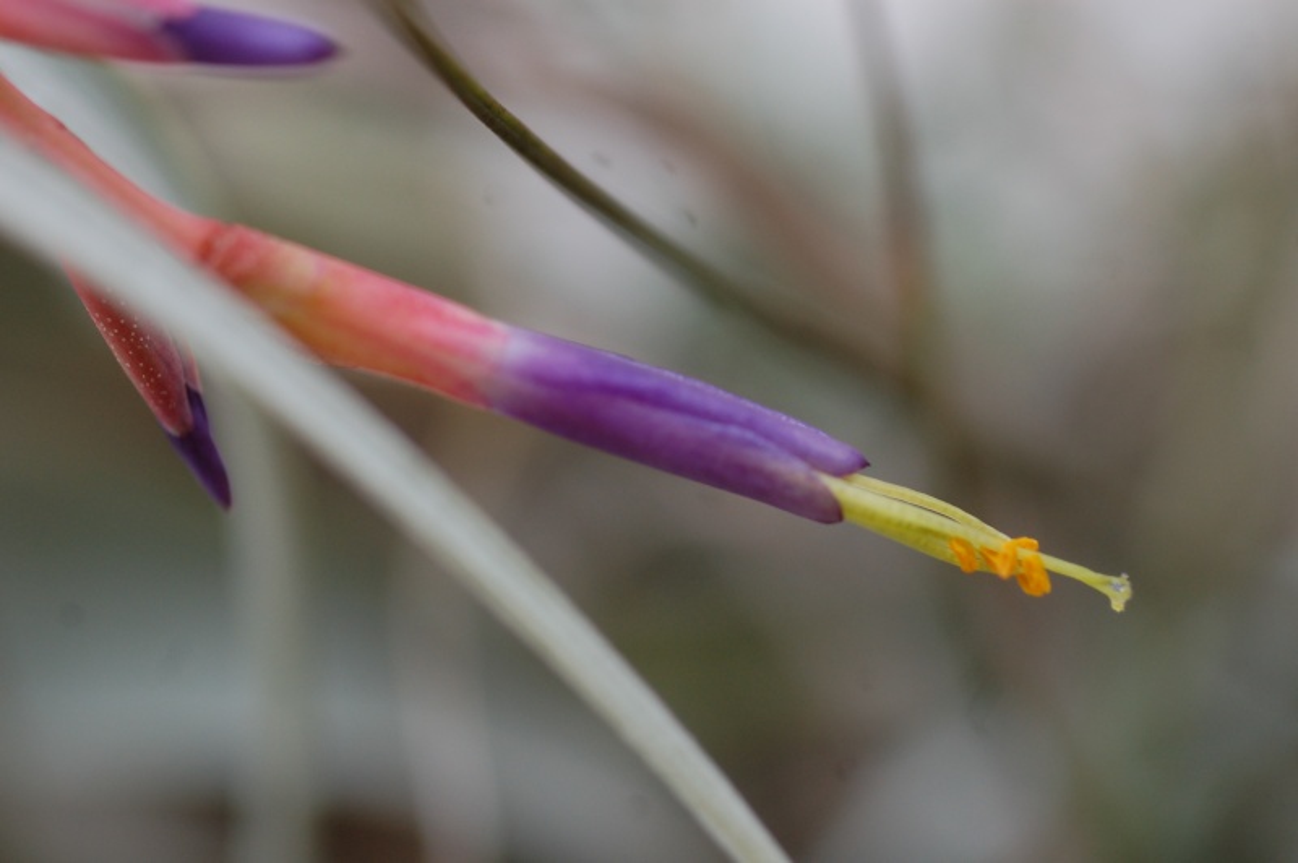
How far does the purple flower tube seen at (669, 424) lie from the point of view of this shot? 107 millimeters.
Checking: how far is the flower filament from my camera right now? 109 millimeters.
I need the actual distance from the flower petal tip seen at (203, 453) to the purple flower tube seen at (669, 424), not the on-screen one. 30 millimeters.
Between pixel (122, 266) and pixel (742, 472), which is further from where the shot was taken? Pixel (742, 472).
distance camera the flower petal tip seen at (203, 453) 118 millimeters.
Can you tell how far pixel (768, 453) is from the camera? 109 millimeters.
